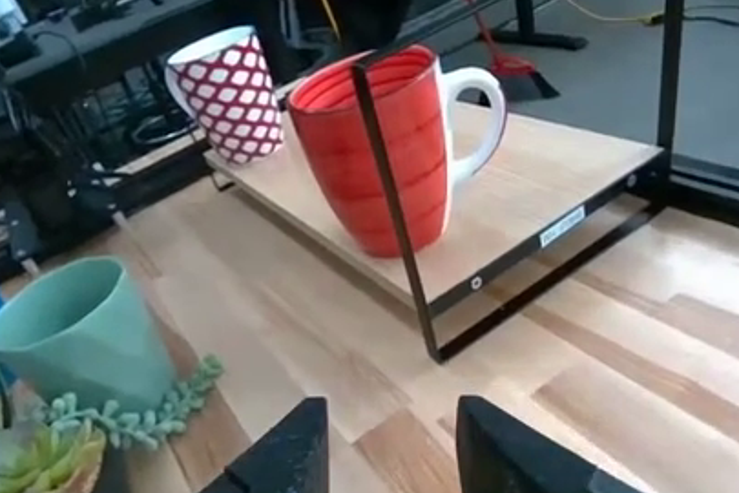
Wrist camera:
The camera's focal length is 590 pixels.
[request] Suppose someone rolled the teal mug at (72, 335) directly at the red mug at (413, 90). Would it head toward the left or right of the photo?
[a] right [b] left
[reply] a
[request] Would it be wrong to deny that the teal mug at (72, 335) is to the left of the red mug at (413, 90), from the camera's perspective?
[a] no [b] yes
[reply] b
